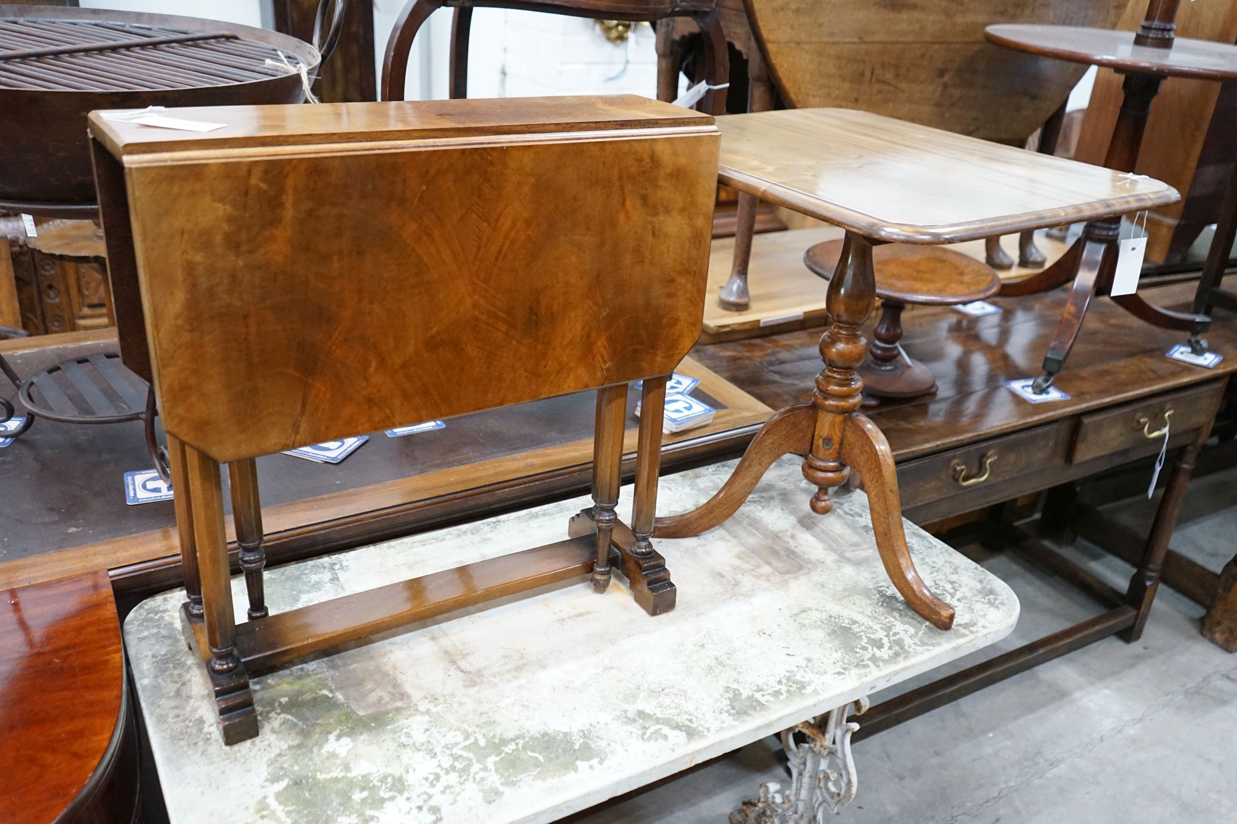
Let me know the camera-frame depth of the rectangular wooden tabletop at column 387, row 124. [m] 1.36 m.
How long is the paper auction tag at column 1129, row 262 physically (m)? 0.12 m.
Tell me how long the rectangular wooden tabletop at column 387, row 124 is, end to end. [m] 0.56 m.
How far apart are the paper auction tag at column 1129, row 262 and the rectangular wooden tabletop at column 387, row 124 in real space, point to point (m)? 1.18 m.
